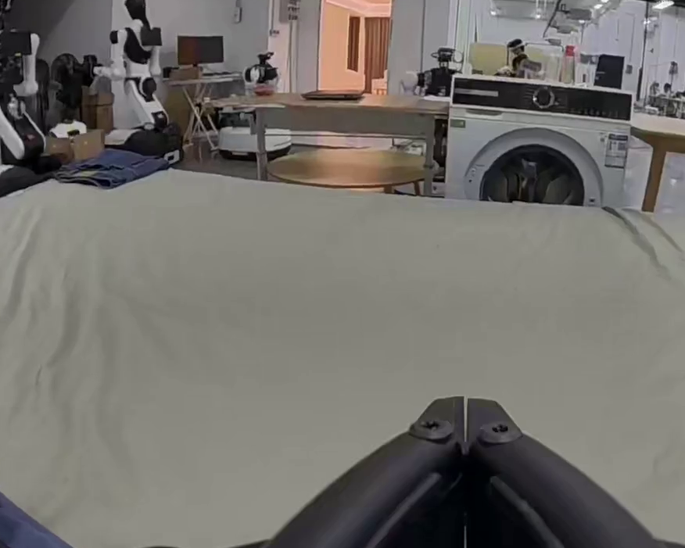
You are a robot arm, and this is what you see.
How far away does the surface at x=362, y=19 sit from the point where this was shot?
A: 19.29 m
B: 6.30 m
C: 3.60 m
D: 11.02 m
B

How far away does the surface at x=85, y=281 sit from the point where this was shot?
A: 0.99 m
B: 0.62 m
B

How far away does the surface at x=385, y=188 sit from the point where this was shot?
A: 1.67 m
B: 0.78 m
A

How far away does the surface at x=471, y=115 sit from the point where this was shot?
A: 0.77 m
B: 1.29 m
B

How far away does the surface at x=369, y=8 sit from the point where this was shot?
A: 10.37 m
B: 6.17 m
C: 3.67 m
B

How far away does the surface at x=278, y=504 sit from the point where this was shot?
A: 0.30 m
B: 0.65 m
A

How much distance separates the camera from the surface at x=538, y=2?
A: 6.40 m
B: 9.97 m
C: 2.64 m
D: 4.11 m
A

